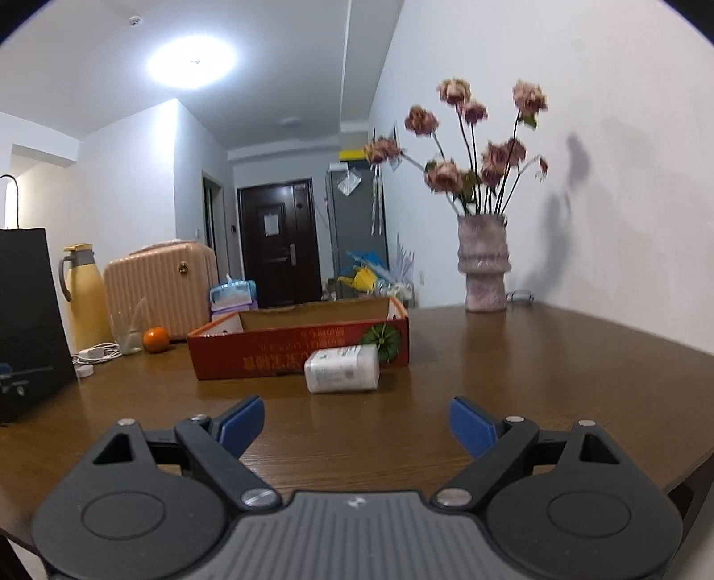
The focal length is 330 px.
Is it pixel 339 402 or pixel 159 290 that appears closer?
pixel 339 402

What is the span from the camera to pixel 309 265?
4878 mm

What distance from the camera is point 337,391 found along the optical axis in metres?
0.390

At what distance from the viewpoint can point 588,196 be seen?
566 millimetres

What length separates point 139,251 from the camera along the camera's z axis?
71.8 centimetres

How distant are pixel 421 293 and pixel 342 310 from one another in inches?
63.07

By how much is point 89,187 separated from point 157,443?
3814 millimetres

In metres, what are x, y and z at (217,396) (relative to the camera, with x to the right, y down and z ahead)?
(-0.185, 0.098, 0.399)

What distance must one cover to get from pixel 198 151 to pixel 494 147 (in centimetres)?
361.7

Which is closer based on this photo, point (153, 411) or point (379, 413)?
point (379, 413)

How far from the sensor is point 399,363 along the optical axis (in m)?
0.454

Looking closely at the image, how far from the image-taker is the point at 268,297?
4.880 m

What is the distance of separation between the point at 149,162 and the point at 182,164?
354mm

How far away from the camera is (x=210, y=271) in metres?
0.763

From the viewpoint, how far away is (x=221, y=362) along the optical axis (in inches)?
17.74

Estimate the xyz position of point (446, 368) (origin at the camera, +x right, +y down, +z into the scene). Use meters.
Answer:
(0.116, 0.062, 0.431)

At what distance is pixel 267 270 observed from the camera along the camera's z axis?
189.43 inches

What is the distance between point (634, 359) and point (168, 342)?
89.2 centimetres

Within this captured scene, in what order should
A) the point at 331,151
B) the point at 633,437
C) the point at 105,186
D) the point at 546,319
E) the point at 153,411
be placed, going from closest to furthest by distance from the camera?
the point at 633,437, the point at 153,411, the point at 546,319, the point at 105,186, the point at 331,151

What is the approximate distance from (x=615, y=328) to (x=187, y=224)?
3357 millimetres

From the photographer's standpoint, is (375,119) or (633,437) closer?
(633,437)

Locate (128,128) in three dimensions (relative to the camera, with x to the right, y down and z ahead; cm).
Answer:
(-233.2, -195.0, 230.2)

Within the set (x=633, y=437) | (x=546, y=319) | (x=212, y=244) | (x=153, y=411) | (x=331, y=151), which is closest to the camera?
(x=633, y=437)
